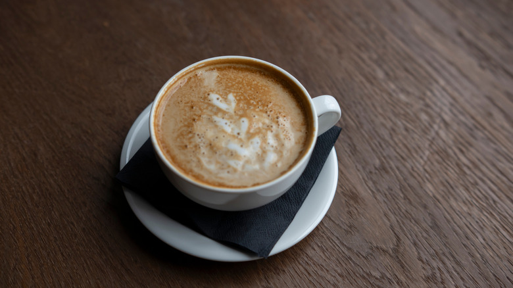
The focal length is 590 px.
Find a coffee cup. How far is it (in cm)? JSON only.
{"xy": [236, 131], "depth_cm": 38.6}
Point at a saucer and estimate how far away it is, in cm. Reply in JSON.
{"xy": [212, 246], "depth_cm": 38.1}
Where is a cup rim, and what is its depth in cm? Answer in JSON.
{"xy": [227, 188], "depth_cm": 35.9}
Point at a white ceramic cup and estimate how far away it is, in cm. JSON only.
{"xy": [254, 192], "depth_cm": 36.0}
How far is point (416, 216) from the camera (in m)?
0.434
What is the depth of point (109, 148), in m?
0.446
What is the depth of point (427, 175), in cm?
45.6
